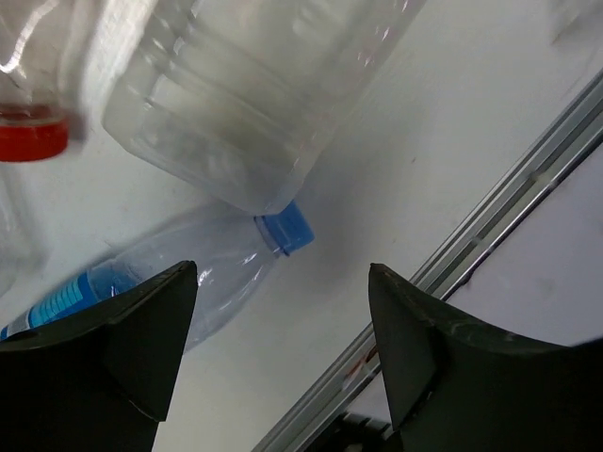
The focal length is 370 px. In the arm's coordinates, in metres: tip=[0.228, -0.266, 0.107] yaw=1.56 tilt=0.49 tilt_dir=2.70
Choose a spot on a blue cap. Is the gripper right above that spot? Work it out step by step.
Blue cap: at (289, 230)
Where the gripper would land: (262, 216)
Offset right in the image ≈ 0.014 m
Offset up in the image ≈ -0.007 m
Image right, in the arm's axes = (cos(yaw), sin(yaw)) = (cos(1.56), sin(1.56)) = (0.011, 1.000)
Image up, in the arm's axes = (-sin(yaw), cos(yaw)) = (-1.000, 0.011)
Move = offset right * image right + offset up * image up = 0.014 * (0.011, 1.000) + (-0.007) * (-1.000, 0.011) = (0.007, 0.014) m
Goal = tip + move = (0.228, -0.266) + (0.007, 0.014) = (0.235, -0.252) m
Distance to move = sqrt(0.007^2 + 0.014^2) = 0.016 m
Lined up (within 0.02 m)? 0.016 < 0.02, so yes
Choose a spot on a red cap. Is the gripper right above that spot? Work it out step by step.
Red cap: at (25, 141)
Where the gripper would land: (262, 216)
Offset right in the image ≈ -0.104 m
Offset up in the image ≈ 0.046 m
Image right, in the arm's axes = (cos(yaw), sin(yaw)) = (cos(1.56), sin(1.56)) = (0.011, 1.000)
Image up, in the arm's axes = (-sin(yaw), cos(yaw)) = (-1.000, 0.011)
Move = offset right * image right + offset up * image up = -0.104 * (0.011, 1.000) + 0.046 * (-1.000, 0.011) = (-0.047, -0.103) m
Goal = tip + move = (0.228, -0.266) + (-0.047, -0.103) = (0.181, -0.369) m
Distance to move = sqrt((-0.047)^2 + (-0.103)^2) = 0.113 m
Lined up (within 0.02 m)? 0.113 >= 0.02, so no
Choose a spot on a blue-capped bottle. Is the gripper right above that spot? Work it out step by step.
Blue-capped bottle: at (236, 249)
Where the gripper would land: (262, 216)
Offset right in the image ≈ -0.015 m
Offset up in the image ≈ -0.037 m
Image right, in the arm's axes = (cos(yaw), sin(yaw)) = (cos(1.56), sin(1.56)) = (0.011, 1.000)
Image up, in the arm's axes = (-sin(yaw), cos(yaw)) = (-1.000, 0.011)
Move = offset right * image right + offset up * image up = -0.015 * (0.011, 1.000) + (-0.037) * (-1.000, 0.011) = (0.037, -0.015) m
Goal = tip + move = (0.228, -0.266) + (0.037, -0.015) = (0.265, -0.281) m
Distance to move = sqrt(0.037^2 + (-0.015)^2) = 0.040 m
Lined up (within 0.02 m)? 0.040 >= 0.02, so no
